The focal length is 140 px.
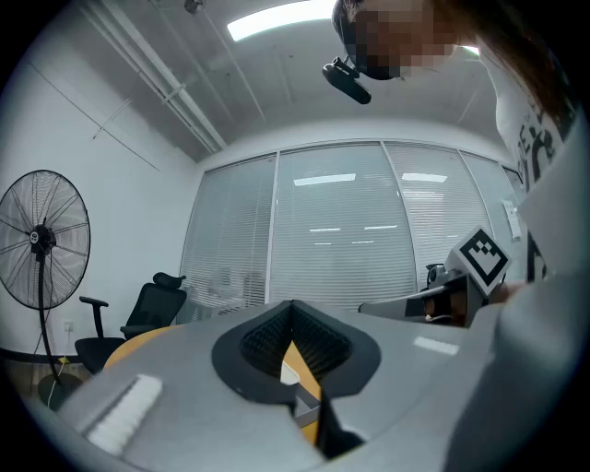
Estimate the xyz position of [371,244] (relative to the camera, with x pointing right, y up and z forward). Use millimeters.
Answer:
(585, -81, 937)

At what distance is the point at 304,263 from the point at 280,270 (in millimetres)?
194

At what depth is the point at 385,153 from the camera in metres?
1.110

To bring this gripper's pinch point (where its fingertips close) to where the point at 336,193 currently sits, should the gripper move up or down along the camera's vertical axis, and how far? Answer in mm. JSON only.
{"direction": "up", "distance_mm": 402}

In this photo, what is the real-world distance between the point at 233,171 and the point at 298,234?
3.736 ft

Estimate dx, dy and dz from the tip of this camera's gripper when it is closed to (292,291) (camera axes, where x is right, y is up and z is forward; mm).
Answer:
(-1, -375, 864)

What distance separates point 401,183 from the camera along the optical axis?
0.997 m

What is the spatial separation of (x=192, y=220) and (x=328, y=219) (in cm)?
152.7

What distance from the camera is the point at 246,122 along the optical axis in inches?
71.93

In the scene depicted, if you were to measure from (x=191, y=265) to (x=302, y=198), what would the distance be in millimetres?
1333

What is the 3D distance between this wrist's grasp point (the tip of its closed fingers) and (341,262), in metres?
0.929

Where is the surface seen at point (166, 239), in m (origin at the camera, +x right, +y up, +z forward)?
(-1.383, -0.060, 1.220)

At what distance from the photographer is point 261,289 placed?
3.381ft

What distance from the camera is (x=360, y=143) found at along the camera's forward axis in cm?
121.9

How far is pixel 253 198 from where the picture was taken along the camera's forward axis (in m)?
1.315

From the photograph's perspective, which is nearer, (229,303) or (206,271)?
(229,303)

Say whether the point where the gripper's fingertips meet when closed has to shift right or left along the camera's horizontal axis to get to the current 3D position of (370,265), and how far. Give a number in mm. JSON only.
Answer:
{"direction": "right", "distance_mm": 552}

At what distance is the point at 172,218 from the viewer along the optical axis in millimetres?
1322

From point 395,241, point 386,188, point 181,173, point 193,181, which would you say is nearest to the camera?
point 395,241

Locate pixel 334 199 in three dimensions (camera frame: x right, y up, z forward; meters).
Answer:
(0.355, 0.287, 1.110)

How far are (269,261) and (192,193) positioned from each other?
4.844ft

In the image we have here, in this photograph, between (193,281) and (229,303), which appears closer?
(229,303)

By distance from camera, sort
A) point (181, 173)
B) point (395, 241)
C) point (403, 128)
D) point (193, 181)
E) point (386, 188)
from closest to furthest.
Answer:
point (395, 241), point (386, 188), point (403, 128), point (181, 173), point (193, 181)

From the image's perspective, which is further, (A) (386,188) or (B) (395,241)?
(A) (386,188)

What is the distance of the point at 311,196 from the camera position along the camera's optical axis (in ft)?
3.837

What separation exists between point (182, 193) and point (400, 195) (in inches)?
94.14

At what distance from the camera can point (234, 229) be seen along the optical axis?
4.128 ft
